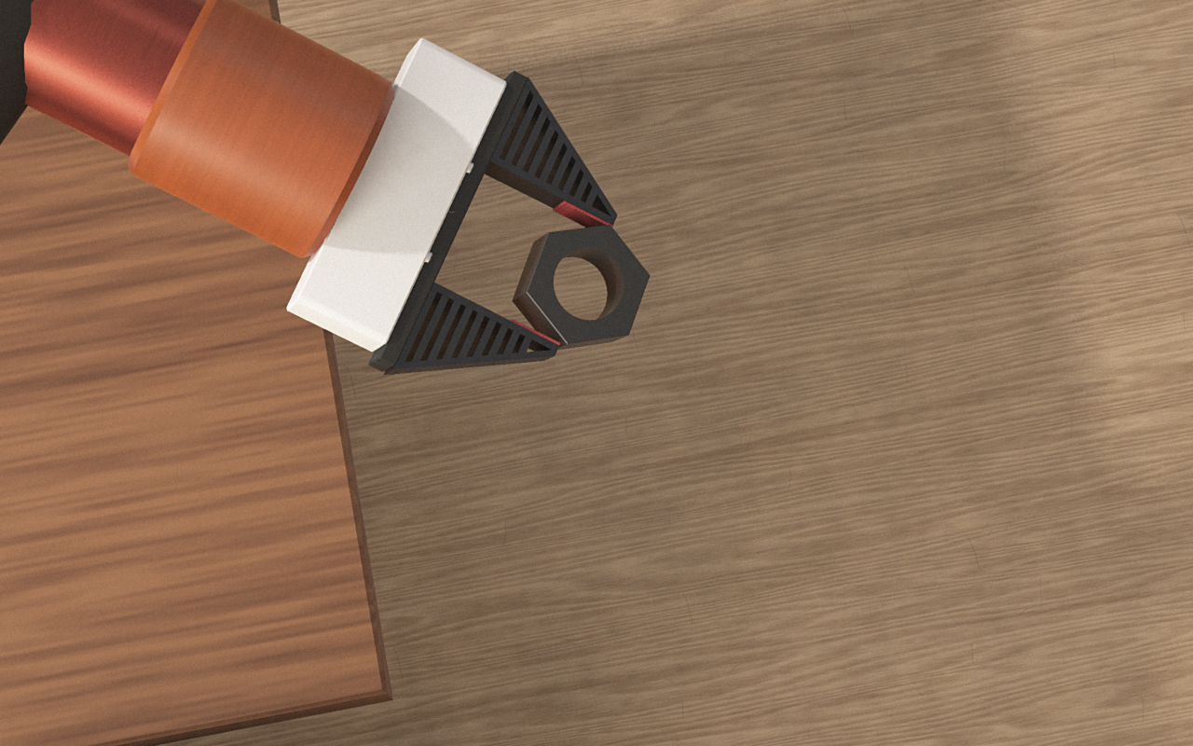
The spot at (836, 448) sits 171.1 centimeters from the camera.
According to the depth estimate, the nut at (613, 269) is 76.2 centimeters from the camera.
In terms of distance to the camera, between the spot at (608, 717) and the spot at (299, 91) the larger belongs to the spot at (608, 717).
